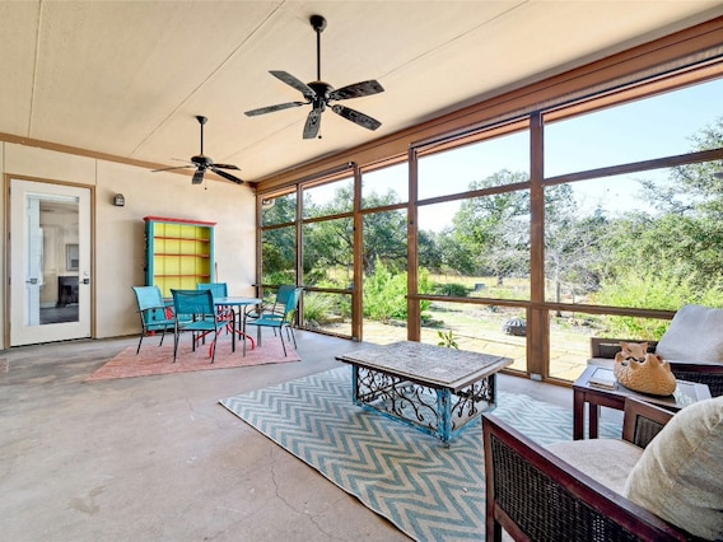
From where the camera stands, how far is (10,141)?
4747 millimetres

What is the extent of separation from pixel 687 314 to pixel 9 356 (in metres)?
7.06

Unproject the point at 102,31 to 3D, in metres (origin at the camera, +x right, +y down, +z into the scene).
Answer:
(-2.02, -1.87, 2.68)

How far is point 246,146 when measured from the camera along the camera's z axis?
17.3 feet

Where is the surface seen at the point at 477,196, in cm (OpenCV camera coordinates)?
(135, -87, 404)

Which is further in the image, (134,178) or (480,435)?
(134,178)

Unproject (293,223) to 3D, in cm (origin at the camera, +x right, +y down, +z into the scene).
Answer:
(-131, -92, 664)

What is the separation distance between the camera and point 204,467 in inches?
77.6

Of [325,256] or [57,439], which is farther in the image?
[325,256]

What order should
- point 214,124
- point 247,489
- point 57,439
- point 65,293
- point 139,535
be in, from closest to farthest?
1. point 139,535
2. point 247,489
3. point 57,439
4. point 214,124
5. point 65,293

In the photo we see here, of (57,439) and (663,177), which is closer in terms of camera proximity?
(57,439)

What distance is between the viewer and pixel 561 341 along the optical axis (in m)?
3.51

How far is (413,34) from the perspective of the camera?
2806mm

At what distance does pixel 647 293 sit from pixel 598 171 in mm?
1175

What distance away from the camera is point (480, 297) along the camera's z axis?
4.06 metres

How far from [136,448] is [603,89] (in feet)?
15.4

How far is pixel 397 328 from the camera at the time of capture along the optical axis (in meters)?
4.99

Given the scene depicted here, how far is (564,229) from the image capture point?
11.4 ft

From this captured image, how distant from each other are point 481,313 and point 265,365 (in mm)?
2589

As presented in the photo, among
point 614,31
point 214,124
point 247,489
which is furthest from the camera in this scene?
point 214,124

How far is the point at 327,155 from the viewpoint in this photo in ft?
19.0

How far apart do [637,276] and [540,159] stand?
4.67 ft

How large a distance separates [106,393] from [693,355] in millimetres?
4559
